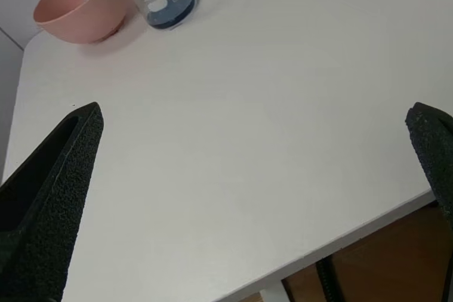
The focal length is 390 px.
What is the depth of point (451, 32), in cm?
32.4
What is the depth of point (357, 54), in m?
0.353
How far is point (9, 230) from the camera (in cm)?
7.5
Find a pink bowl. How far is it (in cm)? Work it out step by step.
Pixel: (82, 22)
Edge pixels: (34, 9), (126, 10)
Size in pixels = √((126 − 34)² + (10 − 9)²) = 92 px
Physical size ≈ 13.5 cm
Depth = focal length × physical size ÷ size in pixels = 390 × 13.5 ÷ 92 = 57.2 cm
